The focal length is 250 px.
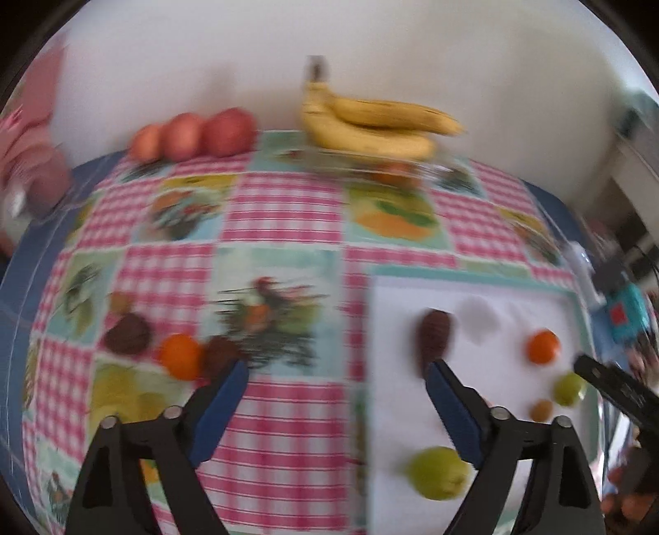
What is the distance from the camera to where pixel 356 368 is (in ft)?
0.624

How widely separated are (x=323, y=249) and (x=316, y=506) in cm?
22.0

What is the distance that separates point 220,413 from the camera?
72 mm

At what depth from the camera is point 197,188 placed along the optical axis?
0.871 feet

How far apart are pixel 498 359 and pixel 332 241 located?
0.654ft

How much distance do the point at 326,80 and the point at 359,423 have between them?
43.3 cm

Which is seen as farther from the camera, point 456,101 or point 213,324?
point 456,101

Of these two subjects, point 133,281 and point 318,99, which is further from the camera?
point 318,99

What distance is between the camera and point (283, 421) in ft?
0.541

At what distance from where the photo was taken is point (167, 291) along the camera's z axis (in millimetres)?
202

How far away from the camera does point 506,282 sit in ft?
0.711

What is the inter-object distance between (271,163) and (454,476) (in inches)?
14.89

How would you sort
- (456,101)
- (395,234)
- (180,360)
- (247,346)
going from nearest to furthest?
(180,360) → (247,346) → (395,234) → (456,101)

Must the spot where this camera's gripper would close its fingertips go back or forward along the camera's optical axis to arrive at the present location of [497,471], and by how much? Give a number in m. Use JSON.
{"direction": "back", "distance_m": 0.091}

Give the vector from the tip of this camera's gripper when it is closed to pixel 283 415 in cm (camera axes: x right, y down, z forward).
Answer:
(-3.7, 5.8, 3.7)

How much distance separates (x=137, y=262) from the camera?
0.210 metres

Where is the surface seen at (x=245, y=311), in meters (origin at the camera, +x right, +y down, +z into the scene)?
(-0.074, 0.019, 0.203)

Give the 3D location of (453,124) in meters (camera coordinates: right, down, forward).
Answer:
(0.154, -0.214, 0.248)

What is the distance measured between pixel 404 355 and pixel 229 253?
18.2 centimetres

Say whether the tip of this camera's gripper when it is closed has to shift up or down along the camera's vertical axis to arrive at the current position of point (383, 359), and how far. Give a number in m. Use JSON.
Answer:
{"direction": "down", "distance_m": 0.020}

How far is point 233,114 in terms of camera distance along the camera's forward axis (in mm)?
269

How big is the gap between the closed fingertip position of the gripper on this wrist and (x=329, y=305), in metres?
0.086

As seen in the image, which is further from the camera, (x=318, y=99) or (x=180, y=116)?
(x=180, y=116)

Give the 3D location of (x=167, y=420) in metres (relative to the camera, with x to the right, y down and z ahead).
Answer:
(-0.050, 0.039, 0.056)

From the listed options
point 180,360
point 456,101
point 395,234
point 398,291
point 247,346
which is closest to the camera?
point 180,360

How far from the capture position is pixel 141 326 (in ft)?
0.520

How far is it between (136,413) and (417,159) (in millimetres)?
388
